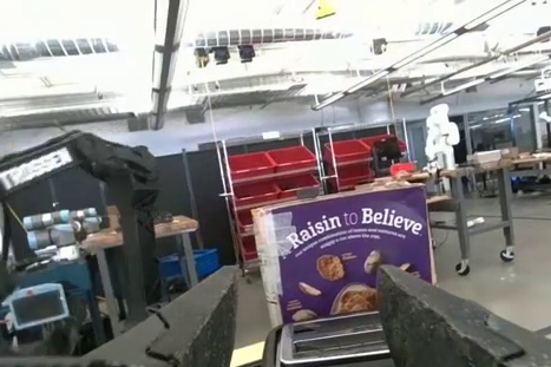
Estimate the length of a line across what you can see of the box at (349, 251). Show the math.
Actual size ≈ 20.6 cm
Endpoints: (261, 266), (429, 238)
Size in pixels = √((429 - 261)² + (266 - 238)²) = 170 px
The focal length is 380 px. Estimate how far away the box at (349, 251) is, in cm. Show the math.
Distance from the camera = focal length × actual size / size in pixels = 380 × 20.6 / 170 = 46.0 cm
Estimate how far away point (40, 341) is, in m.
2.34
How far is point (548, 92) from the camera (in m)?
4.92
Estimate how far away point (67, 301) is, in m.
2.40
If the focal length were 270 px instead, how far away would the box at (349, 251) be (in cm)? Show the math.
Distance from the camera = focal length × actual size / size in pixels = 270 × 20.6 / 170 = 32.7 cm
